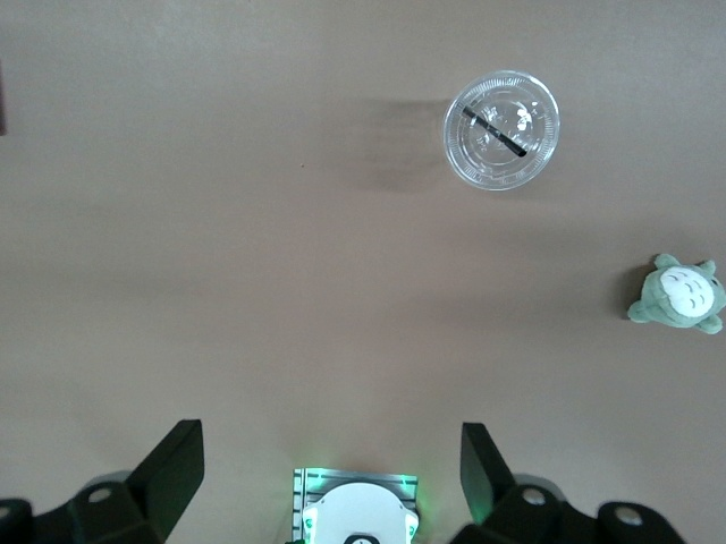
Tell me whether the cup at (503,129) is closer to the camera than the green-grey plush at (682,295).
yes

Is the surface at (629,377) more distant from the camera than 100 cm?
no

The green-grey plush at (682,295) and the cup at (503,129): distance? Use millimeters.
approx. 318 mm

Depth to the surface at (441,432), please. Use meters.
approx. 0.658 m

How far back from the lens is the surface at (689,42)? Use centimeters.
approx. 47.1 cm

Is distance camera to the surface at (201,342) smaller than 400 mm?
no

